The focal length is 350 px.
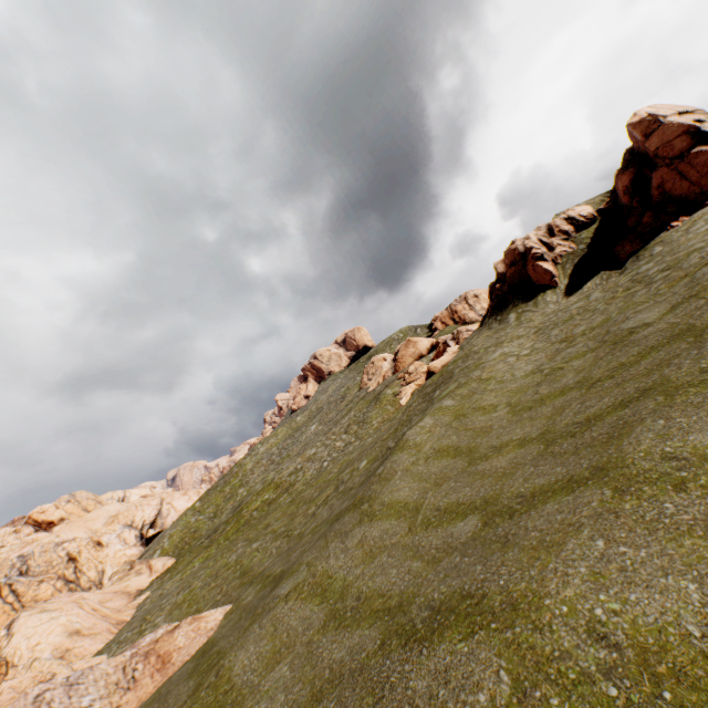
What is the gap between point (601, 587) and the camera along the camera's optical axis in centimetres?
394

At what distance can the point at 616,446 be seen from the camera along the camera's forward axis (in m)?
6.50

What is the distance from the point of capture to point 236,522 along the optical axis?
1720 inches

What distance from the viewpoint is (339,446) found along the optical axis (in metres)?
48.5

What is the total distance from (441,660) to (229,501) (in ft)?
239

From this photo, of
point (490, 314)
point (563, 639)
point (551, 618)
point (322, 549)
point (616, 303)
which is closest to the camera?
point (563, 639)

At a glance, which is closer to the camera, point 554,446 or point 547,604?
point 547,604

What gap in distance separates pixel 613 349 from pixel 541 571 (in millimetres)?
10819

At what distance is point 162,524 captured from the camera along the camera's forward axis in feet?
253

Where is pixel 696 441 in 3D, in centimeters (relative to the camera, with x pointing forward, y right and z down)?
(527, 510, 131)

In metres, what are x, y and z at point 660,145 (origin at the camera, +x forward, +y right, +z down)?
(21.84, 18.94, -12.87)

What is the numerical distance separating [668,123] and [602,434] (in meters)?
25.1

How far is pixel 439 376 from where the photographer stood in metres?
28.4

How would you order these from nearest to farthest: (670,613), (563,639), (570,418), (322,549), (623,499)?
(670,613), (563,639), (623,499), (570,418), (322,549)

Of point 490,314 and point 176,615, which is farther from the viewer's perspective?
point 490,314

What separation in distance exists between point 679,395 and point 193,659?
54.7 feet

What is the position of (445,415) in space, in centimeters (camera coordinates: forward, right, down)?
(1698, 438, 295)

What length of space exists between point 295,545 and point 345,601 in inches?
431

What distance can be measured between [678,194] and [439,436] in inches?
869

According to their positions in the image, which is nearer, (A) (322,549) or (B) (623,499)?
(B) (623,499)

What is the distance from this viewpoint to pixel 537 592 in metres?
4.35

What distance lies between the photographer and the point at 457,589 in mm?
5707

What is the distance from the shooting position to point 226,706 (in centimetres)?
755
